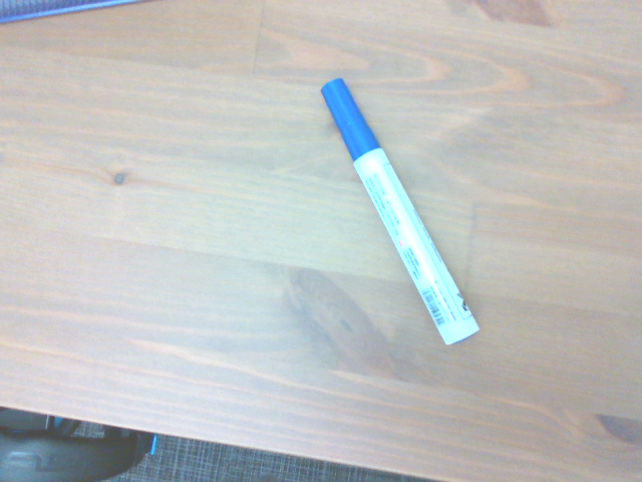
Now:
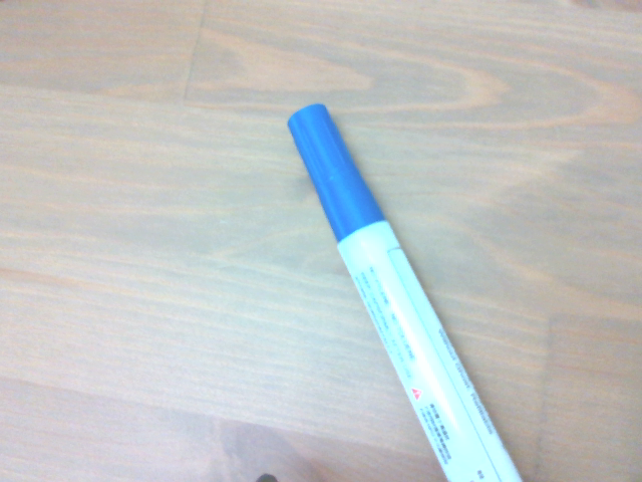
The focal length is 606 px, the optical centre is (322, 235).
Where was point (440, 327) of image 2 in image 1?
[413, 208]
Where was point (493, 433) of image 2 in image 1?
[442, 262]
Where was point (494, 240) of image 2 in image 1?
[442, 160]
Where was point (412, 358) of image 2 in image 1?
[398, 224]
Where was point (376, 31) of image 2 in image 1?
[372, 32]
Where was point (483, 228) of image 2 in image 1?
[436, 153]
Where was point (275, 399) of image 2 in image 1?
[318, 253]
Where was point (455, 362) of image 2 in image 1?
[422, 226]
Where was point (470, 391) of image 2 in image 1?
[430, 241]
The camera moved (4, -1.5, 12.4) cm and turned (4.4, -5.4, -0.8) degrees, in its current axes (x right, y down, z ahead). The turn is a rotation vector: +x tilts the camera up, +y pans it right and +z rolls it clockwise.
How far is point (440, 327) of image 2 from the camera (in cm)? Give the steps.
In image 1: (413, 208)
Lens distortion: small
Without the rotation = (413, 208) rotated by (-4.4, 5.4, 0.8) degrees = (472, 256)
Shift in y = 256 − 327 = -71 px
Pixels from centre = 256 − 235 = 21 px
Depth = (focal length × move down − pixels from centre × move ahead) ÷ shift = (606 × (-1.5) − 21 × 12.4) ÷ (-71) = (-909 − 260.4) ÷ (-71) = -1169.4 ÷ (-71) = 16.5 cm
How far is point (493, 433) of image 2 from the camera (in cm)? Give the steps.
In image 1: (442, 262)
Lens distortion: small
Without the rotation = (442, 262) rotated by (-4.4, 5.4, 0.8) degrees = (503, 312)
Shift in y = 312 − 433 = -121 px
Pixels from centre = 312 − 235 = 77 px
Depth = (focal length × move down − pixels from centre × move ahead) ÷ shift = (606 × (-1.5) − 77 × 12.4) ÷ (-121) = (-909 − 954.8) ÷ (-121) = -1863.8 ÷ (-121) = 15.4 cm
